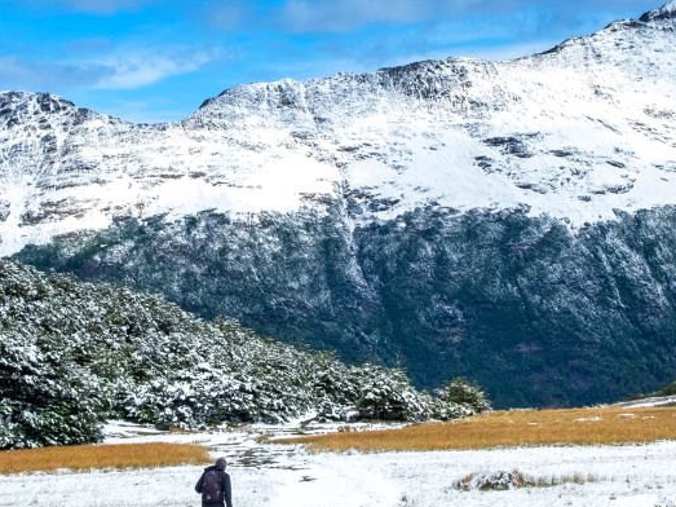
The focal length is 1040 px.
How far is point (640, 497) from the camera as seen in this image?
32.5 m

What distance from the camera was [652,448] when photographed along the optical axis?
58.5 m

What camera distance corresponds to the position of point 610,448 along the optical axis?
5974 cm

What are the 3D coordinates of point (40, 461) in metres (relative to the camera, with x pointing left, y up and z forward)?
(18.36, -12.87, 64.21)

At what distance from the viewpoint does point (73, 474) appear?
55.9 m

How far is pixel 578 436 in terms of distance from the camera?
68.4 m

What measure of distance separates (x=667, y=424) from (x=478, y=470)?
38.6 meters

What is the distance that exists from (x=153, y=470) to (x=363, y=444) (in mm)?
21579

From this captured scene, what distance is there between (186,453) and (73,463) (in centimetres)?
818

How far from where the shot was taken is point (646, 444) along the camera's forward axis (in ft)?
203

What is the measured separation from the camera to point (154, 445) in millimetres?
77675

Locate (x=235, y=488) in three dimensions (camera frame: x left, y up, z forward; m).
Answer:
(4.28, -9.90, 43.57)

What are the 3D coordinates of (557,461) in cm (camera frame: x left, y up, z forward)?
(-1067, -1008, 4990)

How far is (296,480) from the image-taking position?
48424mm

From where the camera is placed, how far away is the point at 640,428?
74955 mm

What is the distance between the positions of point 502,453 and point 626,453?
7.48 meters
